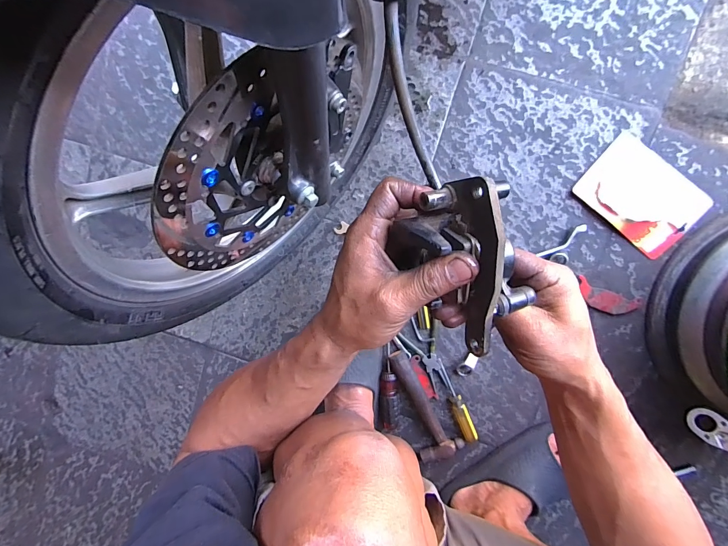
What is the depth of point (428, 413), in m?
0.60
